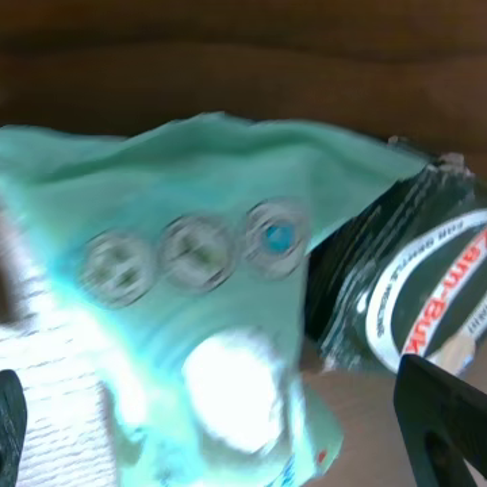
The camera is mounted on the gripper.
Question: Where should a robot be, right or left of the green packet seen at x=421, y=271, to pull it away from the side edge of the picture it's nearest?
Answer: Left.

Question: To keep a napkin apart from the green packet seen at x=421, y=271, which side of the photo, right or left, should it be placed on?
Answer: Left.

